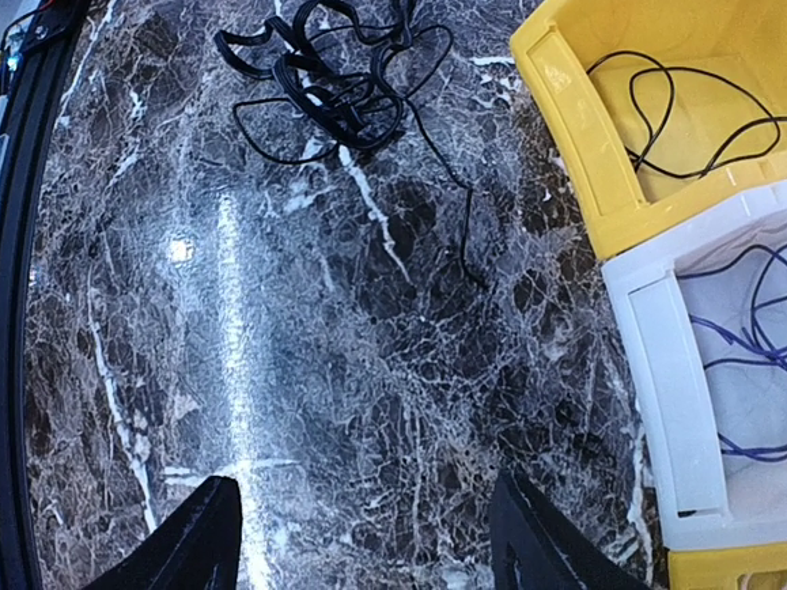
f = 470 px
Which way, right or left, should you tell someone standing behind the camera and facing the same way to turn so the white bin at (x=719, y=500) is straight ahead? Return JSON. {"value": "right"}
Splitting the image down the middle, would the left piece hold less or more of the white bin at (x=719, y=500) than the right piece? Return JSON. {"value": "less"}
